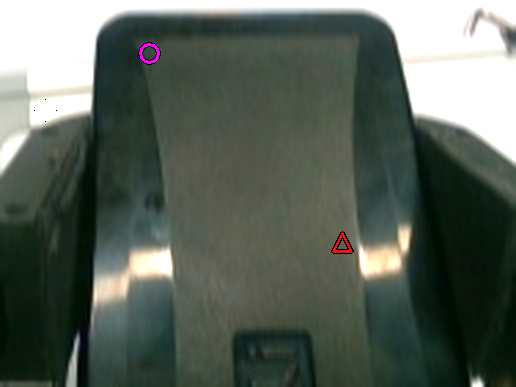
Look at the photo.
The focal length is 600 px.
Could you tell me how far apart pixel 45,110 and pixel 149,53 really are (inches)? Somewhere around 2.8 inches.
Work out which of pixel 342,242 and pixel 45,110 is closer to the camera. Pixel 342,242.
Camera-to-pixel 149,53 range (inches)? About 3.6 inches.
